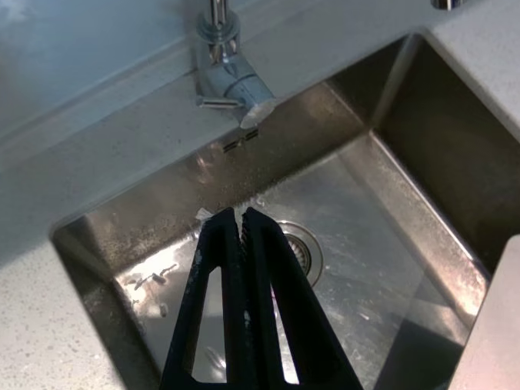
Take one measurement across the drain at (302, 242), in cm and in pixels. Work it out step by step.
Real size ≈ 9.1 cm
Endpoints: (293, 223), (319, 275)
Apparent size = √((319 - 293)² + (275 - 223)²) = 58 px
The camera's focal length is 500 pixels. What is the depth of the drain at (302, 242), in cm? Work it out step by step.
Distance = focal length · real size / apparent size = 500 · 9.1 / 58 = 78.4 cm
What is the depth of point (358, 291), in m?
0.740
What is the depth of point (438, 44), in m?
0.612
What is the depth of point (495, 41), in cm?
61.0
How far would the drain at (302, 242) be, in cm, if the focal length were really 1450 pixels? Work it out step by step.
Distance = focal length · real size / apparent size = 1450 · 9.1 / 58 = 227.5 cm
